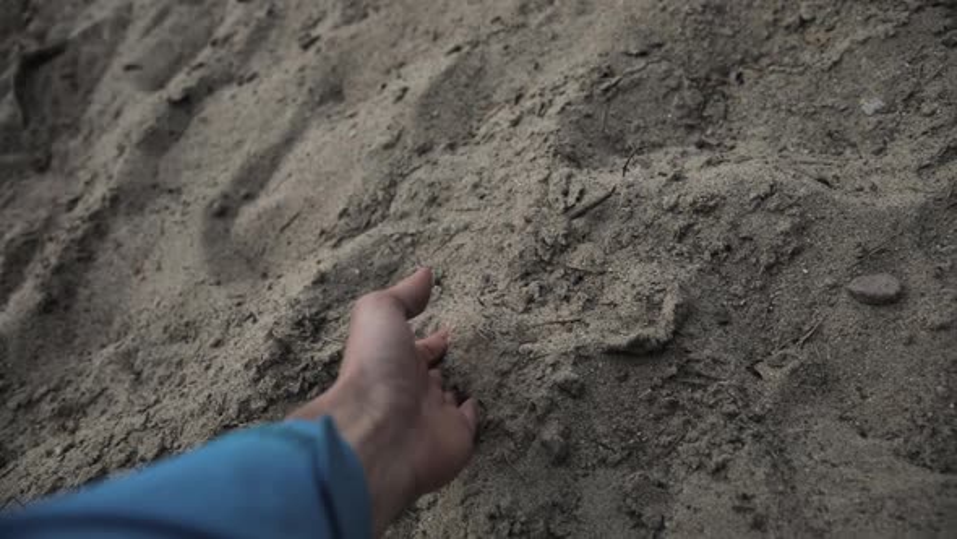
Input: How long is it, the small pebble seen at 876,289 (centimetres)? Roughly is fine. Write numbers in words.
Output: four centimetres
